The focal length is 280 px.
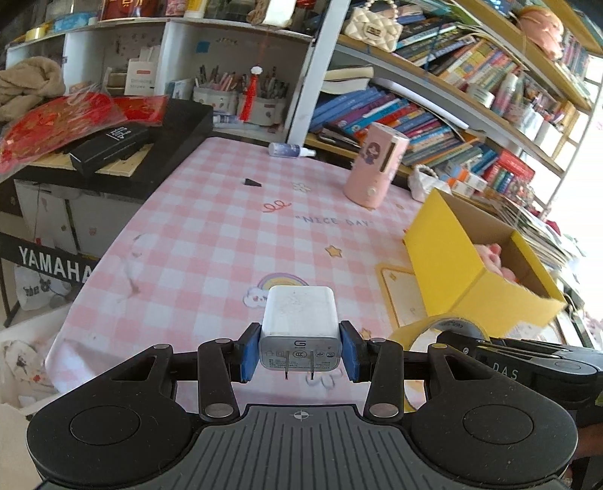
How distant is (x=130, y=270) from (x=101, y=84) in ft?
3.00

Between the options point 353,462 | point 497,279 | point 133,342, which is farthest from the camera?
point 497,279

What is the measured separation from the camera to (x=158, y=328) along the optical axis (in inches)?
9.63

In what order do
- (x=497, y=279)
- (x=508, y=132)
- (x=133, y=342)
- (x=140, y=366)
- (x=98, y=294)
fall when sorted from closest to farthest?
(x=140, y=366)
(x=133, y=342)
(x=98, y=294)
(x=497, y=279)
(x=508, y=132)

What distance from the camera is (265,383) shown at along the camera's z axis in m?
0.24

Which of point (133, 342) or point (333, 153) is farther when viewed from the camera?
point (333, 153)

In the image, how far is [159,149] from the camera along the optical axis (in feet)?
1.51

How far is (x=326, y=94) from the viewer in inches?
26.60

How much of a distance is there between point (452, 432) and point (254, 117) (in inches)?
34.33

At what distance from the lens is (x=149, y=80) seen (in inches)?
23.72

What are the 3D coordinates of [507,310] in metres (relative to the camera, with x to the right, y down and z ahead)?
(0.276, 0.067, 0.304)

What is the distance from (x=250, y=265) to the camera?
346mm

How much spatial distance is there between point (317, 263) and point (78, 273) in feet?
2.62

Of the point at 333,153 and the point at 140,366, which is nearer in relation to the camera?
the point at 140,366

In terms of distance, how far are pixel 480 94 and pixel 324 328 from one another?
812 mm

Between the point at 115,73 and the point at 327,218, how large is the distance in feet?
2.88

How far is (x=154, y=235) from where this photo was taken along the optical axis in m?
0.34

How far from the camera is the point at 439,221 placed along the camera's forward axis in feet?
1.30

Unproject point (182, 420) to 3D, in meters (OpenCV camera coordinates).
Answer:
(-0.028, 0.037, 0.053)

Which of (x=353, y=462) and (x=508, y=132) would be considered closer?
(x=353, y=462)

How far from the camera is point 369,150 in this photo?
1.651ft

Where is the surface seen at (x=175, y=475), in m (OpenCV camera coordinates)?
(-0.024, 0.041, 0.038)

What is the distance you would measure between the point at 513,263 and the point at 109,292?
0.67 m
